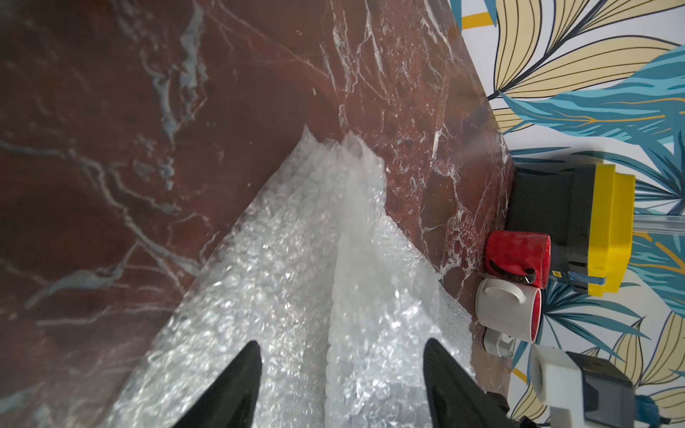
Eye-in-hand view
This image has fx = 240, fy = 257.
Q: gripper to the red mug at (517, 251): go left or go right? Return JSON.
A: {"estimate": "right"}
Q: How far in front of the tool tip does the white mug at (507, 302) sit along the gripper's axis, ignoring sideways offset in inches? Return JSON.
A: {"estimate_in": 8.8}
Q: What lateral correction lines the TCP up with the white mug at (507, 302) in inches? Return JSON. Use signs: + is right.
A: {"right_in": 10.7}
